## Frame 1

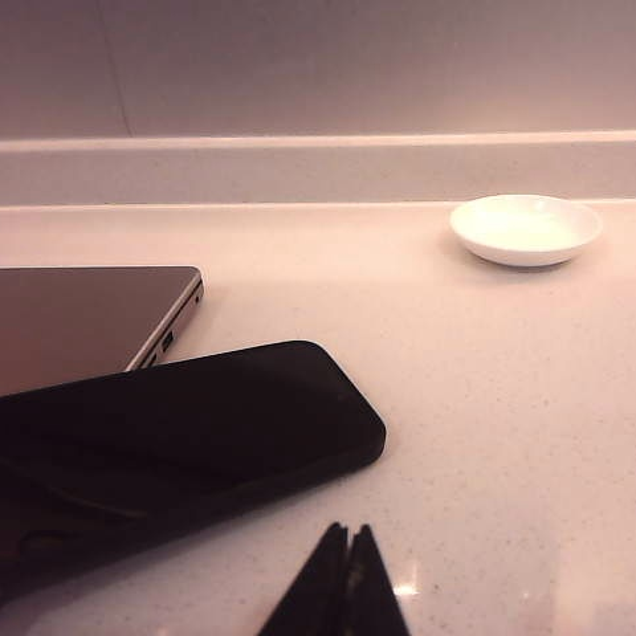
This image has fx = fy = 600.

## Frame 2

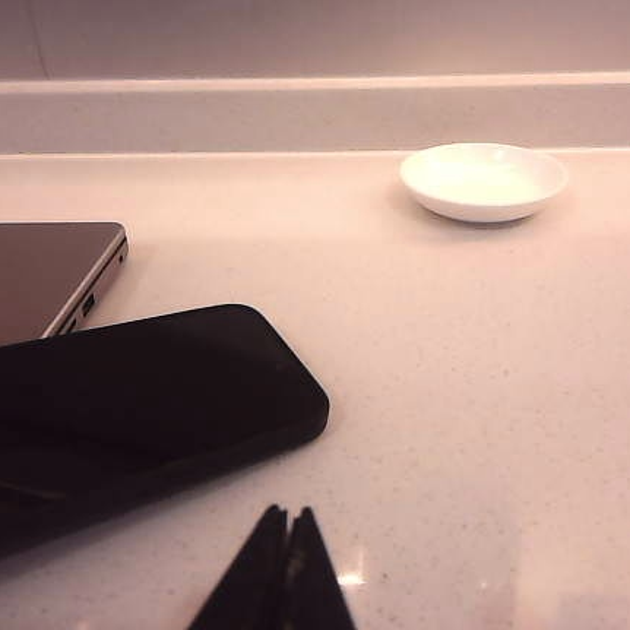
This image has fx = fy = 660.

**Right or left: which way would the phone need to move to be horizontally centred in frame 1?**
right

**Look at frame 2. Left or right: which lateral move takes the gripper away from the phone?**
right

